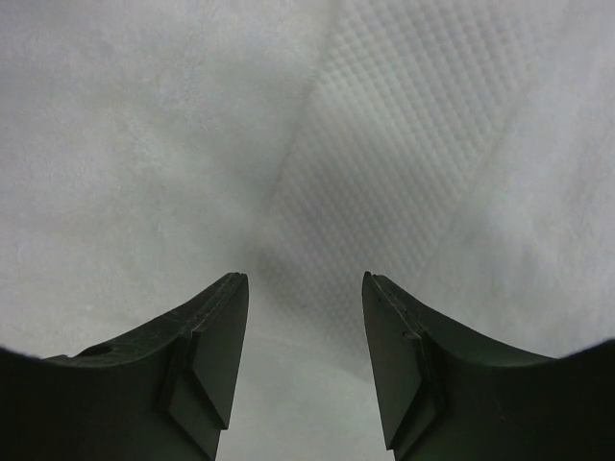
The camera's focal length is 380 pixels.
Q1. Quick check: fingertips to the cloth @ (302, 144), along the approach axis, how far?
A) 5.1 cm
B) 0.7 cm
C) 1.4 cm
D) 2.7 cm
A1. A

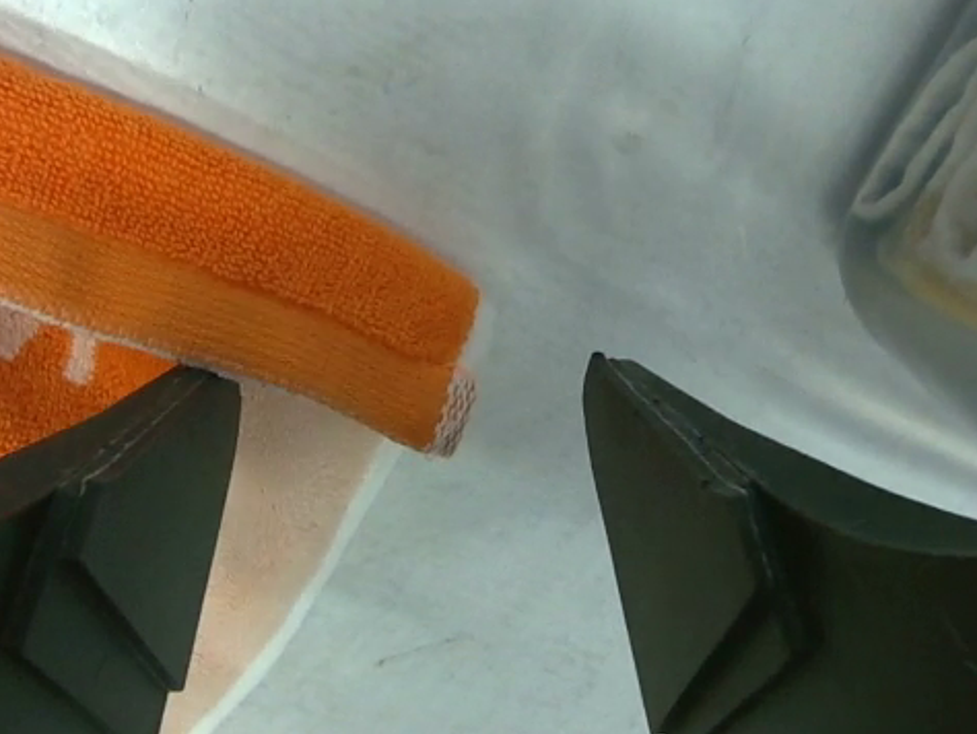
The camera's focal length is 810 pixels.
Q2. Quick check: fingertips to the cloth @ (973, 176), along the approach axis, how far?
A) 6.1 cm
B) 3.5 cm
C) 2.0 cm
A2. C

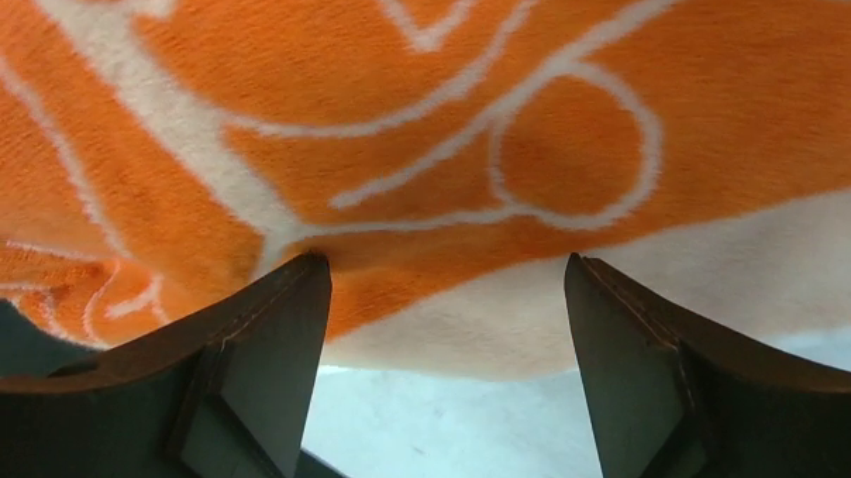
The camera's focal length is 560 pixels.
Q3. Quick check: fingertips to the towel @ (440, 71), along the approach axis, how far?
A3. 1.9 cm

